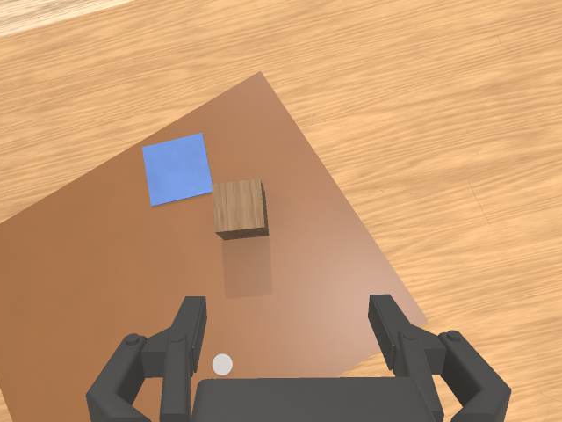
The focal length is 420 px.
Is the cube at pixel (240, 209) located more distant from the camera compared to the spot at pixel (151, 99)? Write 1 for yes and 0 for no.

0

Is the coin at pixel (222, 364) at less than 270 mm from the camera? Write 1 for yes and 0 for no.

0

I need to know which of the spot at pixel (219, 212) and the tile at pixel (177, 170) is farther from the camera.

the tile at pixel (177, 170)

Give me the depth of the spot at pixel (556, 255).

approximately 401 mm

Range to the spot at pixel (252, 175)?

approximately 433 mm

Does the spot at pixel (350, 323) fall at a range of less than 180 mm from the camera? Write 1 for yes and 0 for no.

0

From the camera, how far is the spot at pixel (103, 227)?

approximately 430 mm

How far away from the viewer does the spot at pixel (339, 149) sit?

approximately 437 mm

